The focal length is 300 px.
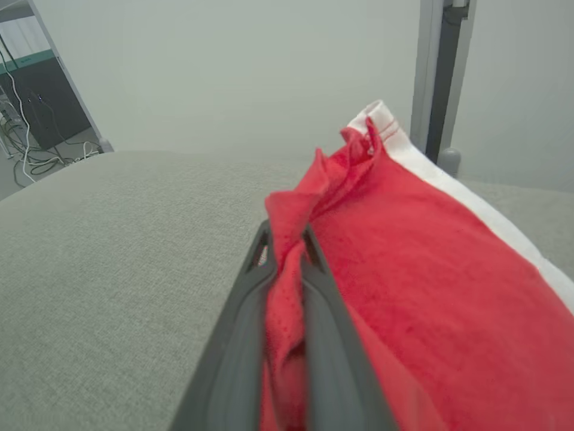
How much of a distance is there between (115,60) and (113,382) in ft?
3.034

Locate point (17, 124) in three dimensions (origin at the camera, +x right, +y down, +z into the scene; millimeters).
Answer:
(-1554, -527, 1630)

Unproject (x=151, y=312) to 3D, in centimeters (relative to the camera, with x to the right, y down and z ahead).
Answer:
(-9.7, 7.0, 21.0)

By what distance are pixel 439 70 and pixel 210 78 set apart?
50.9 centimetres

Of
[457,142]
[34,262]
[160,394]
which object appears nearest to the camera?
[160,394]

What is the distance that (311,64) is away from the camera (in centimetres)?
59.0

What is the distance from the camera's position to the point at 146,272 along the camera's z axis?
0.801ft

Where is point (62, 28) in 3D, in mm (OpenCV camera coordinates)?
(-657, -547, 822)

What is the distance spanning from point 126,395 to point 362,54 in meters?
0.598

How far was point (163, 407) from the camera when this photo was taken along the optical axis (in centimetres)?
15.8

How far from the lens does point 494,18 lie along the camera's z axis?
0.435 m

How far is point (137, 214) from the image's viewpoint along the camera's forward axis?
32.4 centimetres

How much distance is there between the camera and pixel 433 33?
1.571ft

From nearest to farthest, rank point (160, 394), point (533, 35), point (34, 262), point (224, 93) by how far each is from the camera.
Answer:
1. point (160, 394)
2. point (34, 262)
3. point (533, 35)
4. point (224, 93)

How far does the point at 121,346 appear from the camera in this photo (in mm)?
192

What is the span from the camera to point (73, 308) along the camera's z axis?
0.226m

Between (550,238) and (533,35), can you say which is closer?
(550,238)

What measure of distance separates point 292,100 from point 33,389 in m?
0.629

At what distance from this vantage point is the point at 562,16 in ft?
1.297

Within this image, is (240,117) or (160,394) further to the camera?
(240,117)

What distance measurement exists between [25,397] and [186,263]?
12.9cm

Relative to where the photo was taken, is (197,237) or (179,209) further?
(179,209)

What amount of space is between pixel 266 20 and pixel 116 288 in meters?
0.573
